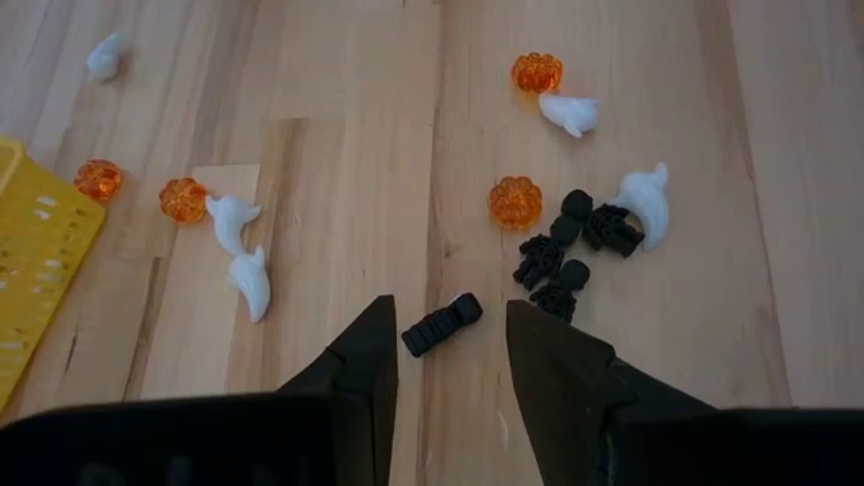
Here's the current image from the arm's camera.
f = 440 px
Find the depth of the orange bead @ column 515, row 196. (Unit: cm) Round it. Digits only.
19

How much jaw opening does the orange bead @ column 515, row 196 require (cm)? Round it. Digits only.
2

What's the 3D distance the orange bead @ column 515, row 196 to the small white ghost @ column 571, row 112 (cm)? Round it. Digits only.
5

